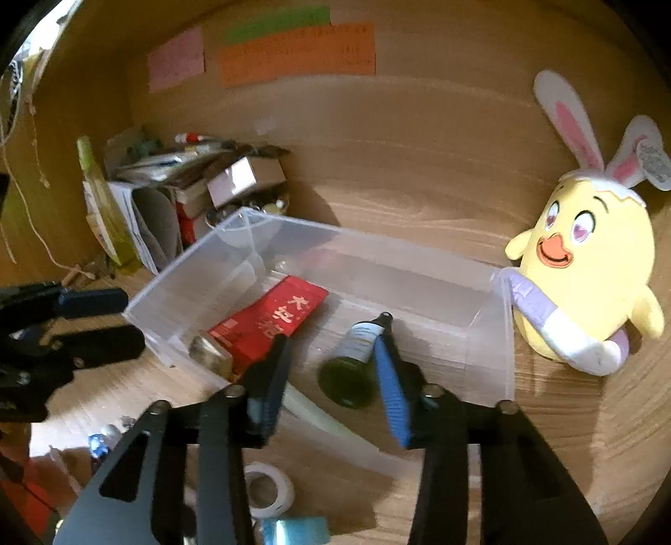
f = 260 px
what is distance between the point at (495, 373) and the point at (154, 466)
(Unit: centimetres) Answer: around 17.2 cm
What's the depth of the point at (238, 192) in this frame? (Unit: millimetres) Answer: around 274 mm
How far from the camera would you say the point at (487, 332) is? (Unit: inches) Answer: around 6.8 in
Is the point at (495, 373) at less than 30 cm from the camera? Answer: yes
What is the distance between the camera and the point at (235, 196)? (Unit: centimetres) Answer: around 28.1 cm
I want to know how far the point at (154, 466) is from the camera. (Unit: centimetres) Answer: around 4.1 cm
